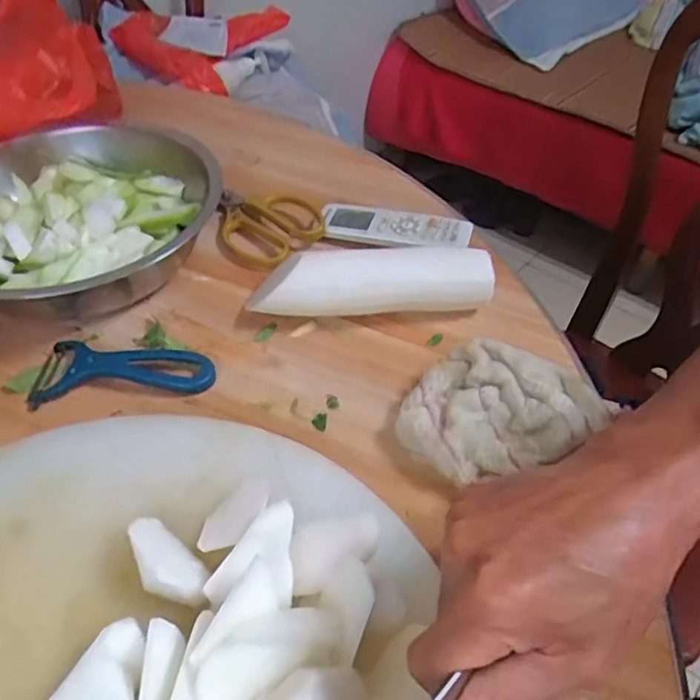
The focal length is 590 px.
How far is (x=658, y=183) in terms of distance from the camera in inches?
40.77

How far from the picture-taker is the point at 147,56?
97.0cm

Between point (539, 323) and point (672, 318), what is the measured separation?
1.416 feet

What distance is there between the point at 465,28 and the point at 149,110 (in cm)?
120.5

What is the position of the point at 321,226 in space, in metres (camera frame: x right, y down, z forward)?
(-0.029, -0.124, 0.594)

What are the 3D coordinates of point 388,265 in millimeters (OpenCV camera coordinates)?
(33, -72, 506)

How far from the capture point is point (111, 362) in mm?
480

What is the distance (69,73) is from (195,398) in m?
0.409

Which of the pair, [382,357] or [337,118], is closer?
[382,357]

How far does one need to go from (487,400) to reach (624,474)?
17.8 cm

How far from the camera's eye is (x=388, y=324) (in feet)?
1.741

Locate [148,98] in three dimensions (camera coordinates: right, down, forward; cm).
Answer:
(-24.9, -31.1, 73.3)

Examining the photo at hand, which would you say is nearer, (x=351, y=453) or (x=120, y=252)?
(x=351, y=453)

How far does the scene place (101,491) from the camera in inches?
15.02

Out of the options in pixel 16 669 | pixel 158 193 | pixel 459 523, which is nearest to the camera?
pixel 459 523

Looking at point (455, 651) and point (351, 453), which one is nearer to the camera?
point (455, 651)

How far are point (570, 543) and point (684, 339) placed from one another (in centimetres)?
75.3

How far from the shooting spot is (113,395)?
473 mm

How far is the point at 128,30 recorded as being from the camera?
0.958m

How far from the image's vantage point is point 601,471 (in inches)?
10.19

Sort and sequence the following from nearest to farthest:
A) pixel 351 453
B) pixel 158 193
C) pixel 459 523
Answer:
pixel 459 523
pixel 351 453
pixel 158 193

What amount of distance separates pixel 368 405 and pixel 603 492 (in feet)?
0.808

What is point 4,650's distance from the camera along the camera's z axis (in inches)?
12.84
